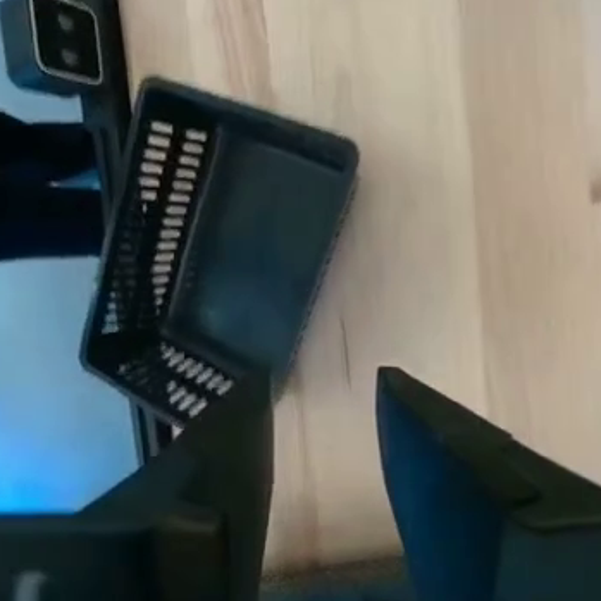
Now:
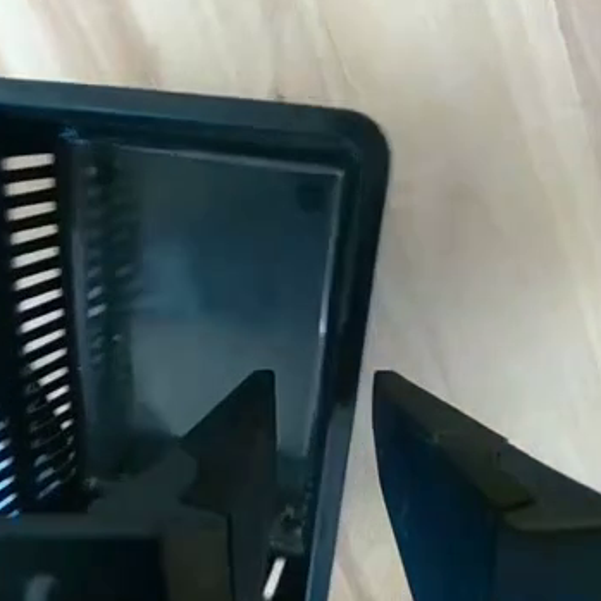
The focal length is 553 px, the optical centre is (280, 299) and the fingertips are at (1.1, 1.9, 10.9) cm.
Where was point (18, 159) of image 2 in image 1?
[192, 131]
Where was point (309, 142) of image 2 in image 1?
[331, 155]
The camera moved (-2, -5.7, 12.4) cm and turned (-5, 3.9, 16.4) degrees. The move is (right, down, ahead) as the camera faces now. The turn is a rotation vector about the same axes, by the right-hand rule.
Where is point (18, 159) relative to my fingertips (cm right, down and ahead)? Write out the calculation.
In image 1: (192, 131)
Lens distortion: small
With the camera's turn undone = (192, 131) rotated by (5, -3.9, -16.4) degrees = (97, 113)
Disparity in x = 97 - 18 = 79 px
Pixels from centre = 97 - 280 = -183 px
Depth = (focal length * move right - pixels from centre * move ahead) / disparity = (553 * (-2) - (-183) * 12.4) / 79 = (-1106 - (-2269.2)) / 79 = 1163.2 / 79 = 14.7 cm
Right of the camera = (x - centre x) * depth / focal length = (18 - 280) * 14.7 / 553 = -7.0 cm
Down from the camera = (y - centre y) * depth / focal length = (159 - 299) * 14.7 / 553 = -3.7 cm
From the fingertips = (right, down, depth) - fingertips = (-7.0, -3.7, 14.7) - (1.1, 1.9, 10.9) = (-8.1, -5.6, 3.8) cm
If I closed now, would that point be between the fingertips? no
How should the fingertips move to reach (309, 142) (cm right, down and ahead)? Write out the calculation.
In image 1: (331, 155)
Lens distortion: small
With the camera's turn undone = (331, 155) rotated by (5, -3.9, -16.4) degrees = (244, 100)
Disparity in x = 244 - 309 = -65 px
Pixels from centre = 244 - 280 = -36 px
Depth = (focal length * move right - pixels from centre * move ahead) / disparity = (553 * (-2) - (-36) * 12.4) / (-65) = (-1106 - (-446.4)) / (-65) = -659.6 / (-65) = 10.1 cm
Right of the camera = (x - centre x) * depth / focal length = (309 - 280) * 10.1 / 553 = 0.5 cm
Down from the camera = (y - centre y) * depth / focal length = (142 - 299) * 10.1 / 553 = -2.9 cm
From the fingertips = (right, down, depth) - fingertips = (0.5, -2.9, 10.1) - (1.1, 1.9, 10.9) = (-0.6, -4.8, -0.8) cm
If I closed now, would that point be between the fingertips? no
